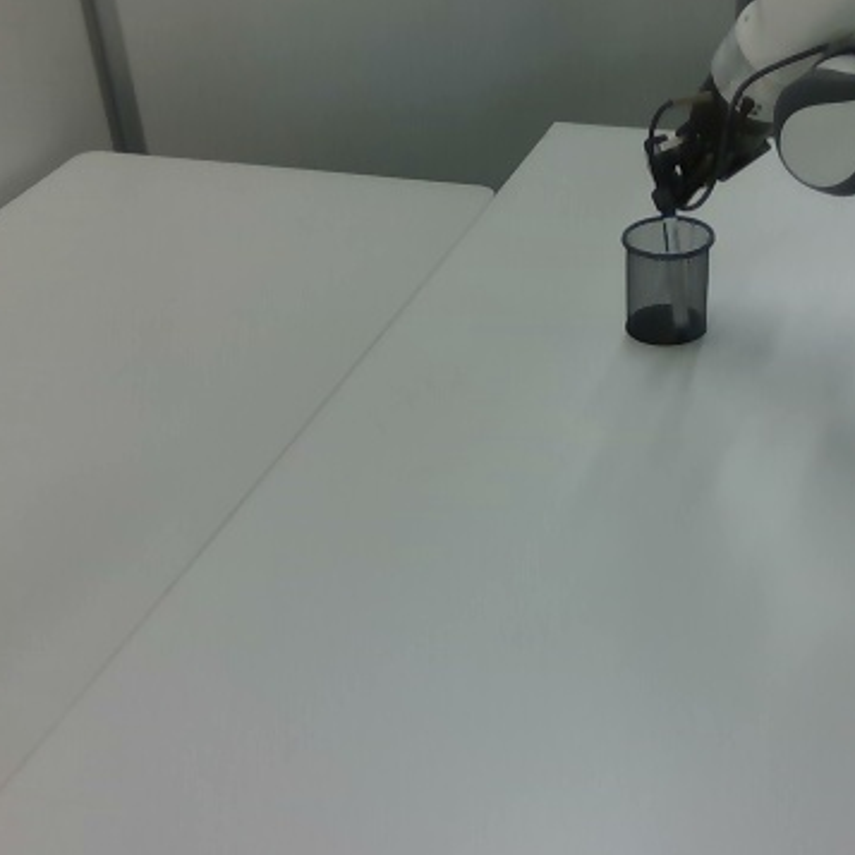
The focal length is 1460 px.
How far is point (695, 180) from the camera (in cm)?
141.0
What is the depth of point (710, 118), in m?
1.291
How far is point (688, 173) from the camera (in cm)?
136.4
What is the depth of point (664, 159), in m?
1.330
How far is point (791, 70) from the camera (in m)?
1.205
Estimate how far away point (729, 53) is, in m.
1.236
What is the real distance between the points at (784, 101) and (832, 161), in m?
0.065
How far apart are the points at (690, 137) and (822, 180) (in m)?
0.214
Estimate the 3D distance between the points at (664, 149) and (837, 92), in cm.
25.5
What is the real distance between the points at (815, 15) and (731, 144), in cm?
16.9
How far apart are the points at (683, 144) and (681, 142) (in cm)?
0.5
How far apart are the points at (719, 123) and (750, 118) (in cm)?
2.8
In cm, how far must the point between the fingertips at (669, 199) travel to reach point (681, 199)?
1.2
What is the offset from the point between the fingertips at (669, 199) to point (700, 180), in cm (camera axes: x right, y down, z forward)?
2.5, -1.1, -3.4
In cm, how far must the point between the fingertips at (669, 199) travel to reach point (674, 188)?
4.9
